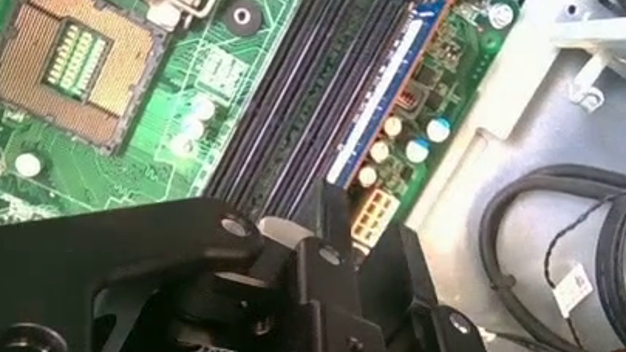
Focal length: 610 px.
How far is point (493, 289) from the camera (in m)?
0.24
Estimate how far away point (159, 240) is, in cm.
9.5
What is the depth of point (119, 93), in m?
0.19
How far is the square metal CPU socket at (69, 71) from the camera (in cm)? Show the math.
True size: about 4.1 cm
Edges: (46, 119), (104, 1)
Size in pixels = sqrt((104 - 46)^2 + (119 - 1)^2) = 131 px
Distance from the camera = focal length * true size / size in pixels = 610 * 4.1 / 131 = 19.1 cm
